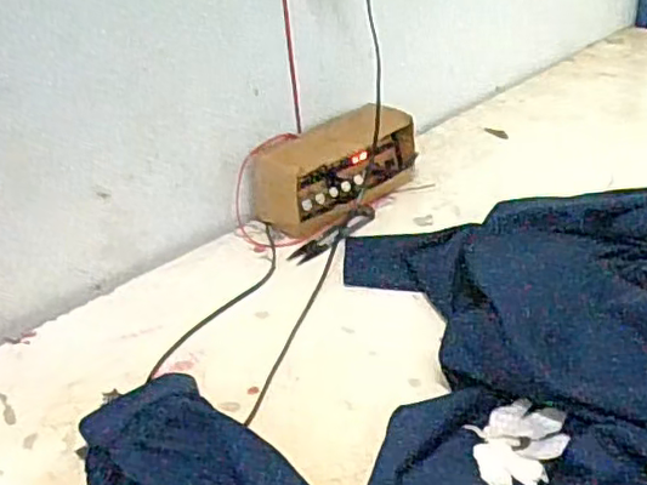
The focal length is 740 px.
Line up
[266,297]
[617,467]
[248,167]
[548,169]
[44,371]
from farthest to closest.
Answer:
[548,169]
[248,167]
[266,297]
[44,371]
[617,467]

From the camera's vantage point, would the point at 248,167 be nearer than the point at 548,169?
Yes

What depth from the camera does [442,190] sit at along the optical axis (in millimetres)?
811

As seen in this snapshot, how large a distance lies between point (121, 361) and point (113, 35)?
0.953 ft

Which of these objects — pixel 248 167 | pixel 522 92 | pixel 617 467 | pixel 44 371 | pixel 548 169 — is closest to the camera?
pixel 617 467

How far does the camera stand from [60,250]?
2.165 feet

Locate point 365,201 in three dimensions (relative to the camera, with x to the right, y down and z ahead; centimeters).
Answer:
(4.6, -4.4, 79.0)

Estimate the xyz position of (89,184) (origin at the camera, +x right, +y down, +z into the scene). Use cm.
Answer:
(-20.9, -5.2, 67.3)

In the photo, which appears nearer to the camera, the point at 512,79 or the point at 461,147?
the point at 461,147

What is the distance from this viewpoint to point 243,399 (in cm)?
56.3

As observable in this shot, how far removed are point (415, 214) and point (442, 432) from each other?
32.2 centimetres

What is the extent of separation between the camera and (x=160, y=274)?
0.722 m

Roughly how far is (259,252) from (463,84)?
1.387 feet

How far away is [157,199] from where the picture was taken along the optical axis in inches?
28.51

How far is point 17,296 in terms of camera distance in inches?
25.42

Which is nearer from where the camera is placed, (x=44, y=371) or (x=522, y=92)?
(x=44, y=371)

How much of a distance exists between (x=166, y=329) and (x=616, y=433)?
14.69 inches

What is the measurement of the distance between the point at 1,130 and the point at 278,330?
0.277 metres

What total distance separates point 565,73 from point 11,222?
792mm

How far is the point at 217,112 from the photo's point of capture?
747 millimetres

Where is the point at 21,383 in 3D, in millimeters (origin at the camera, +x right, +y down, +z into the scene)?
(-239, 112, 598)

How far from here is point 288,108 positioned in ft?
2.575

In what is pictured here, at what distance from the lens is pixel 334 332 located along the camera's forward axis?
2.066ft
